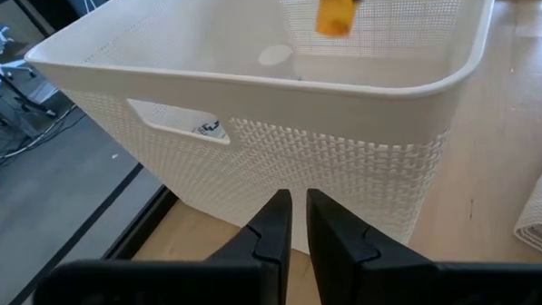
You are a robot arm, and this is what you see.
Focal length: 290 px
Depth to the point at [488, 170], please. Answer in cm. 31 cm
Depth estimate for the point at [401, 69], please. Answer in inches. 16 in
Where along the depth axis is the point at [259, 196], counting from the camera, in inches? 8 in
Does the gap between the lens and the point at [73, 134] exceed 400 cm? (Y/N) N
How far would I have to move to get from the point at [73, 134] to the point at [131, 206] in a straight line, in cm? 114 cm
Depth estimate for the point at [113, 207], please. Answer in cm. 160 cm
